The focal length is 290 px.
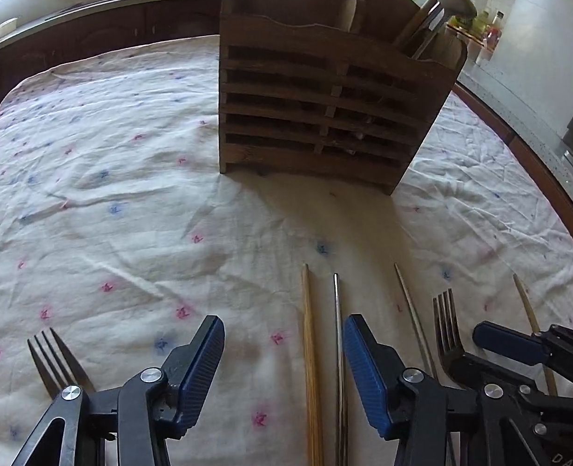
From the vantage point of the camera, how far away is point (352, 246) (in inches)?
7.30

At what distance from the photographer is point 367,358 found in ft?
0.287

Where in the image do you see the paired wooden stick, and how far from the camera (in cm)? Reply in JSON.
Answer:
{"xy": [312, 385], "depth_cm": 12.7}

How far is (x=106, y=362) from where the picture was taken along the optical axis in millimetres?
113

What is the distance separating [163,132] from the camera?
0.742 feet

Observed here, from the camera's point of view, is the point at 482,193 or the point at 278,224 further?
the point at 482,193

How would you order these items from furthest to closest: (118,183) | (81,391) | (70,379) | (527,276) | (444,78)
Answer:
(527,276) → (118,183) → (444,78) → (70,379) → (81,391)

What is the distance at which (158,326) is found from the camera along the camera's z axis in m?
0.131

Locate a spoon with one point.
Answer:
(454, 3)

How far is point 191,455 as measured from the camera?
9.6cm

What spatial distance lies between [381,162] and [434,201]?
7.2 cm

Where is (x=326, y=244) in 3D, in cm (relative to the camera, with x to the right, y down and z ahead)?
(2.6, 0.7, 18.3)

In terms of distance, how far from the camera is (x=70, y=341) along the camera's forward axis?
113 millimetres

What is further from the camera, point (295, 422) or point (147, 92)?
point (147, 92)

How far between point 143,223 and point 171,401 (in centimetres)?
12.9

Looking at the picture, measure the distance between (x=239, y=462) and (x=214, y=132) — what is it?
239 millimetres

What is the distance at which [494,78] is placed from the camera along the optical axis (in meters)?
0.639

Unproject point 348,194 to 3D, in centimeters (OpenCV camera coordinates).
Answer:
(4.7, -2.9, 21.5)

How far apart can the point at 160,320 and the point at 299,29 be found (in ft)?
0.560
